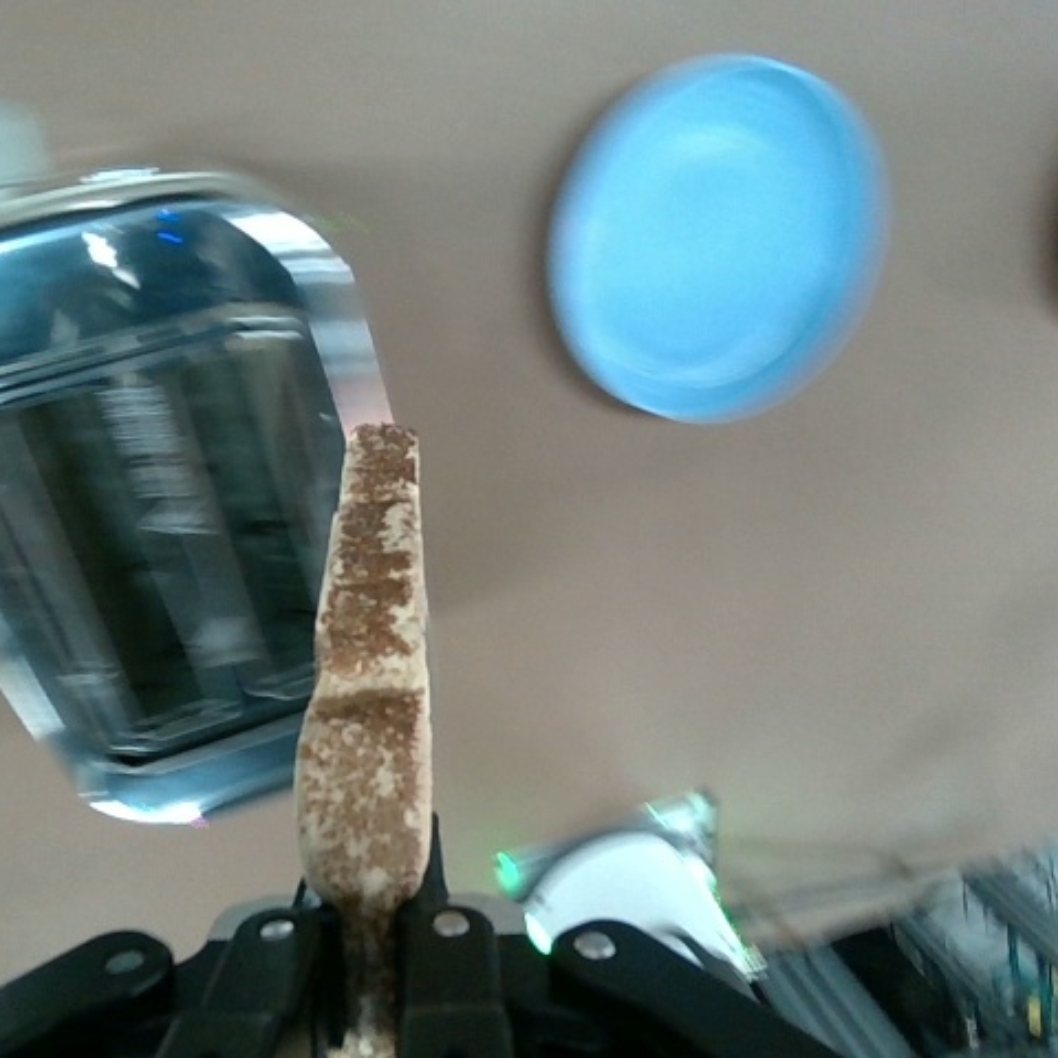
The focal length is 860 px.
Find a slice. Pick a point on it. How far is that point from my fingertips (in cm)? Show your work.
Where the fingertips would meet: at (383, 861), depth ~ 16.4 cm
Slice: at (369, 664), depth ~ 13.0 cm
Forward = object depth - fingertip depth = 13.0 - 16.4 = -3.4 cm
Right of the fingertips ~ 0.0 cm
Down from the fingertips ~ -4.3 cm
Straight-line distance = sqrt(forward**2 + right**2 + down**2) = sqrt((-3.4)**2 + 0.0**2 + (-4.3)**2) = 5.5 cm
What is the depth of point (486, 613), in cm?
57.8
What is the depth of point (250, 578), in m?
0.323
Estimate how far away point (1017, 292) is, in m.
0.587
